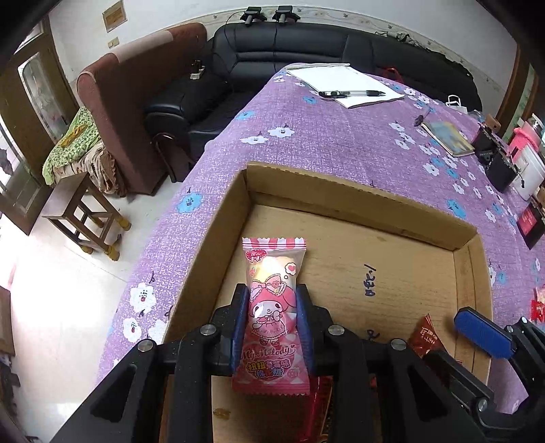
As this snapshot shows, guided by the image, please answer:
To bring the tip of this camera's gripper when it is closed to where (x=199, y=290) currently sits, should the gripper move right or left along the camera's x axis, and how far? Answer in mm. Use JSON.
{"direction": "left", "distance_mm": 39}

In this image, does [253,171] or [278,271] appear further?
[253,171]

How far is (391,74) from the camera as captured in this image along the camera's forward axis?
640mm

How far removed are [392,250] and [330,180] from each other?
0.074 m

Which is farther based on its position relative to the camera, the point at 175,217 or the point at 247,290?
the point at 175,217

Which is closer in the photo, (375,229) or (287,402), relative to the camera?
(287,402)

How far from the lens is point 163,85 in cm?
83.6

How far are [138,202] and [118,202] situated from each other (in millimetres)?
209

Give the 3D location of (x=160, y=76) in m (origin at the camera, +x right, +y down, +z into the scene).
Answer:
(-0.598, -0.868, 0.782)

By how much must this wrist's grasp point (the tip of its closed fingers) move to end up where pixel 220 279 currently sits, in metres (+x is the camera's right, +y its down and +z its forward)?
(-0.031, -0.006, 0.000)

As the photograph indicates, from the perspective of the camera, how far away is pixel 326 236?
0.148m

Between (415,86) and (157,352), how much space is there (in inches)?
58.26

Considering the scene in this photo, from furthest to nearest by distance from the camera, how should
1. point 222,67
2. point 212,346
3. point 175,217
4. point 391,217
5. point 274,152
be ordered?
1. point 222,67
2. point 274,152
3. point 175,217
4. point 391,217
5. point 212,346

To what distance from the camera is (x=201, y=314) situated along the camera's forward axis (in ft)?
0.370

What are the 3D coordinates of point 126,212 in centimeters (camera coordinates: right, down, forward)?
(-94.9, -14.6, 114.7)

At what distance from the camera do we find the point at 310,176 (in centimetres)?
12.9

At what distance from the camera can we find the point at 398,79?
63.6 centimetres

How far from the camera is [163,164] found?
1.136m

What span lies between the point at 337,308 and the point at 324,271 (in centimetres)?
2.6

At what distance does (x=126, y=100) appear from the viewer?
2.206 feet

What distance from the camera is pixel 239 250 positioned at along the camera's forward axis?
0.145m

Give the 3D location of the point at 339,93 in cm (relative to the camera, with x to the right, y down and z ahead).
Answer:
(11.4, -23.0, 26.9)

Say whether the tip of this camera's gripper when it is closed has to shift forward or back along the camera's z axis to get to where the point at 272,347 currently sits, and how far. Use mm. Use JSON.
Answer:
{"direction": "back", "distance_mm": 33}

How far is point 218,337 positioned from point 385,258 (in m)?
0.125

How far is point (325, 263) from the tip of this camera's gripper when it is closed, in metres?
0.042

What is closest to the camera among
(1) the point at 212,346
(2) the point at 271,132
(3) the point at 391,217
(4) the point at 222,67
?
(1) the point at 212,346

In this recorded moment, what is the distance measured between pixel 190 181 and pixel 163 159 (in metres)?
1.136
